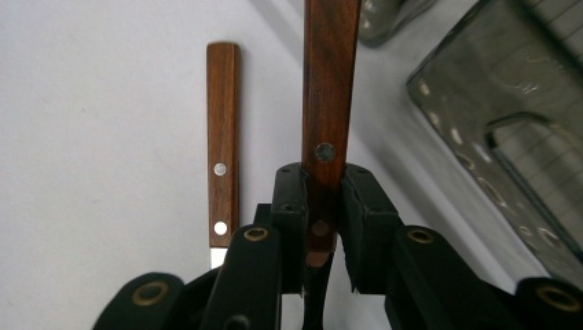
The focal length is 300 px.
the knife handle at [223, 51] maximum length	9.6 centimetres
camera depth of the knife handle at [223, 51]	14.2 centimetres
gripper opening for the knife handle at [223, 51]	1.3 centimetres
